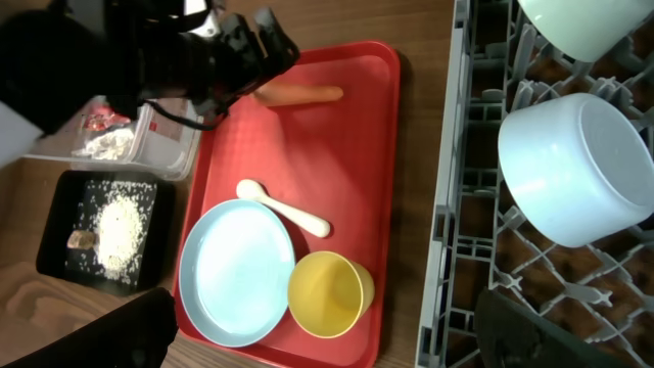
1. When the plate @ column 237, row 264 is moved to the red tray @ column 314, row 149, is the motion up or down in the image?
Up.
2. Is the plate @ column 237, row 264 offset to the right relative to the end effector? (Y/N)
N.
3. To line up with the red tray @ column 314, row 149, should the gripper sidestep left or right?
Left.
